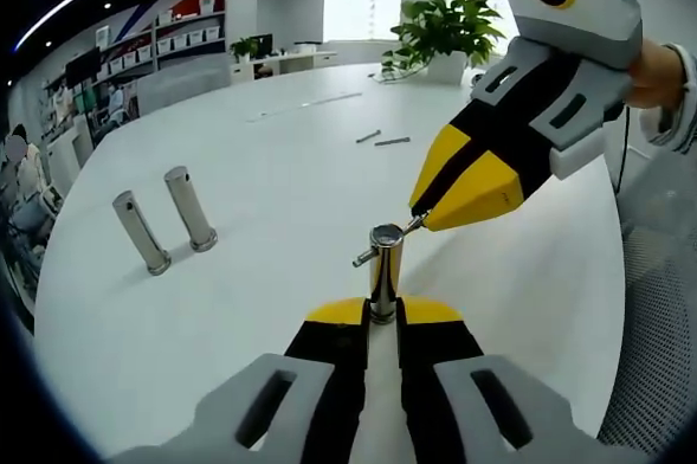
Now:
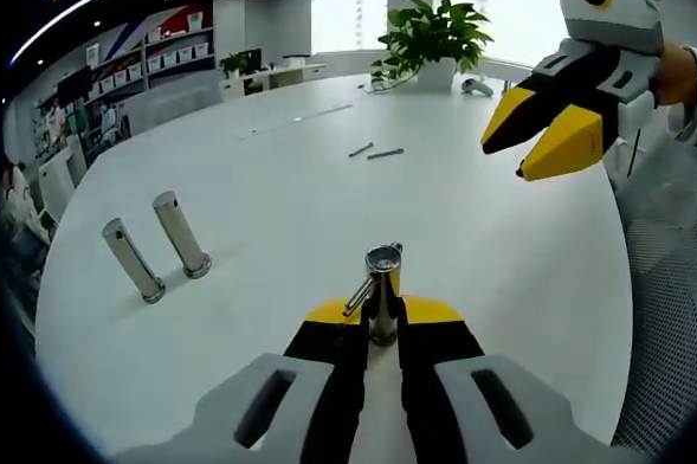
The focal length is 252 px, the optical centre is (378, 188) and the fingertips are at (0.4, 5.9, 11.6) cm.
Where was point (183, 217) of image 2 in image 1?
[194, 192]
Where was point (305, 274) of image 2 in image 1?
[308, 252]
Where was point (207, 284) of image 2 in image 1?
[213, 258]
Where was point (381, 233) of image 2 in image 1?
[384, 218]
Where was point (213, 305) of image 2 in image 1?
[217, 280]
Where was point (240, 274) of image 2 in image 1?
[245, 250]
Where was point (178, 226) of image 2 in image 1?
[187, 200]
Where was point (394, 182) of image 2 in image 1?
[399, 169]
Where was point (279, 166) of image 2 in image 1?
[287, 148]
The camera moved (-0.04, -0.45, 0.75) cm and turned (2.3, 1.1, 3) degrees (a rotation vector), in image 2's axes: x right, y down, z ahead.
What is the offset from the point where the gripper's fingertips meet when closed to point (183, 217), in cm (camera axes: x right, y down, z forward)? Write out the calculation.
Same point in image 1: (194, 192)
Lens distortion: too large to triangulate
Depth by eye ≈ 13.6 cm
Right of the camera ≈ -13.7 cm
Down from the camera ≈ 2.0 cm
Offset = (right, down, depth) - fingertips = (-13.7, 2.0, 13.6) - (0.4, 5.9, 11.6) = (-14.1, -3.9, 2.0) cm
Between the fingers? no
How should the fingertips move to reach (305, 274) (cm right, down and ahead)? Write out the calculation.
Same point in image 1: (308, 252)
Lens distortion: small
Corrected for the turn = (308, 252) rotated by (-2.3, -1.1, -3) degrees = (306, 267)
Parallax in y = 267 - 274 = -7 px, too small to triangulate
Depth by eye ≈ 16.0 cm
Right of the camera ≈ -5.0 cm
Down from the camera ≈ 5.8 cm
Offset = (right, down, depth) - fingertips = (-5.0, 5.8, 16.0) - (0.4, 5.9, 11.6) = (-5.4, -0.1, 4.4) cm
Between the fingers? no
